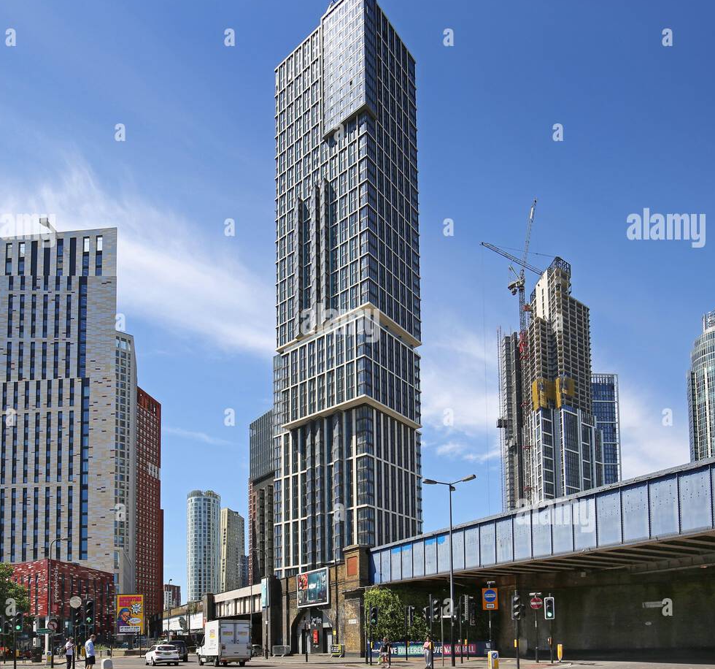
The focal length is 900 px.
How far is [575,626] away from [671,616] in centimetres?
911

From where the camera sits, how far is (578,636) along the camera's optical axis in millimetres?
64284

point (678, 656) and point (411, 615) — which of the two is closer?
point (678, 656)

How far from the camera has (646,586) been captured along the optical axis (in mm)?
59504

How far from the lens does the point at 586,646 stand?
6356 cm

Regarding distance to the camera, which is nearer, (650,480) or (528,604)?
(650,480)

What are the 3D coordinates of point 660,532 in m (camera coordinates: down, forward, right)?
(9.76, 44.22, 14.91)

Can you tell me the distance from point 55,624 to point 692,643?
40.6m

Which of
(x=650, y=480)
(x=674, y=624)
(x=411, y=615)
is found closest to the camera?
(x=650, y=480)

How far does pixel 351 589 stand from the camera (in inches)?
2998

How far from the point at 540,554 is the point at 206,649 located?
23.7 meters

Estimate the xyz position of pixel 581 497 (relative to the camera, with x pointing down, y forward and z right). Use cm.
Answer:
(907, 5007, 1251)

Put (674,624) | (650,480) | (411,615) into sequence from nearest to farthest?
(650,480), (674,624), (411,615)

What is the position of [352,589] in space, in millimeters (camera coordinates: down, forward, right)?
(21724, 75843, -469)

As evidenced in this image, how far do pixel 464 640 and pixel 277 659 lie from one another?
20.0 meters

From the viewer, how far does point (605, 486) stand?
159 ft

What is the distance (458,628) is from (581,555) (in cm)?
2275

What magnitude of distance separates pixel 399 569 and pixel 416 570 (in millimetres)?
2891

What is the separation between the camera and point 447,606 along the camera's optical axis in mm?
60300

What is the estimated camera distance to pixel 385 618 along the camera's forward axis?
7025cm

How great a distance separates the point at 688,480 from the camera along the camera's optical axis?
4275 centimetres

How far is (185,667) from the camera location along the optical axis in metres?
57.3
